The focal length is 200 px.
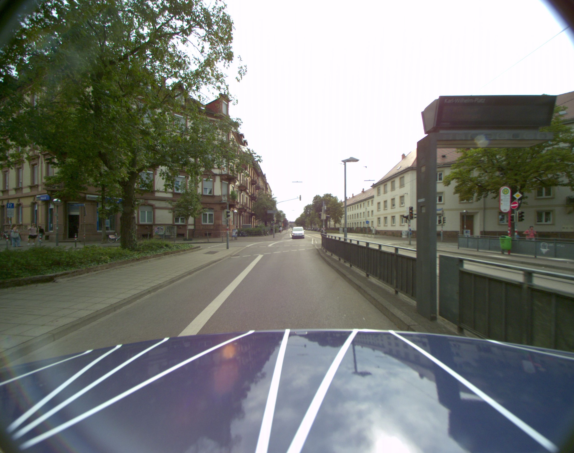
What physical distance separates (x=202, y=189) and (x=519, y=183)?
33765 mm

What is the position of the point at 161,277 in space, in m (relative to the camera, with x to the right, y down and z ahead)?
(-4.18, 1.61, 6.66)

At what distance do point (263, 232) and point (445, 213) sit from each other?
26586 millimetres

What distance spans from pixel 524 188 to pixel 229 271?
93.0 ft

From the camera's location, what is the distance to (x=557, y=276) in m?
6.67

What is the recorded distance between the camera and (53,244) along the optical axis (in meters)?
17.1

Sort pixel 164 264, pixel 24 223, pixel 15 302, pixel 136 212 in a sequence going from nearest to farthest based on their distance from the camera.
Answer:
pixel 15 302 < pixel 164 264 < pixel 136 212 < pixel 24 223

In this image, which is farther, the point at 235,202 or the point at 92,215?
the point at 235,202

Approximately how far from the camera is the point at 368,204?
60108 mm

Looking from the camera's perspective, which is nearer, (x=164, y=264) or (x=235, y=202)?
(x=164, y=264)

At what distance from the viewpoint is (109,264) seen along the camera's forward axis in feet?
23.2

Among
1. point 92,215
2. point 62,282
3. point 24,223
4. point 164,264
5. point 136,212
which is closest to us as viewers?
point 62,282

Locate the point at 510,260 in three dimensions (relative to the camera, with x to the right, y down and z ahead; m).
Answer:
(9.97, 1.41, 9.02)

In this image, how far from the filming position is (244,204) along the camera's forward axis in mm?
33408

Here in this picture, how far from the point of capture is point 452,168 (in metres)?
24.4

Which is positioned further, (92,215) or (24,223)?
(24,223)

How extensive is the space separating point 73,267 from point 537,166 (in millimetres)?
33903

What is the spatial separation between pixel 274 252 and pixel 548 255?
44.0ft

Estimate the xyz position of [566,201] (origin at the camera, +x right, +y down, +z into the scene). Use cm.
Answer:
(3089, -299, 2240)

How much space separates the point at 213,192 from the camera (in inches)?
1016

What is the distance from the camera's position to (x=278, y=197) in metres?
44.4

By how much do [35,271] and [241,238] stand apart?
22.3m

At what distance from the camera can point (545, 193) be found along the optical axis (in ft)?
77.3
